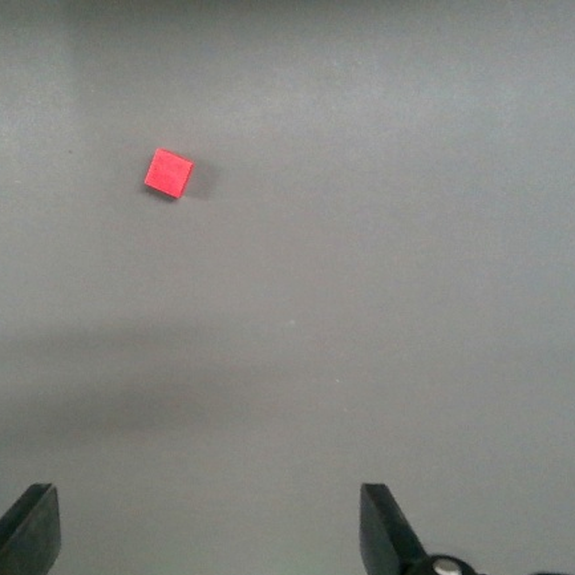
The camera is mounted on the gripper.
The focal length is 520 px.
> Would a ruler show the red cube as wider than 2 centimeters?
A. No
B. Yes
B. Yes
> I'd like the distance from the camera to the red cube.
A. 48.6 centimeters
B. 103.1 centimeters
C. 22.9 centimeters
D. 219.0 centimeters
A. 48.6 centimeters
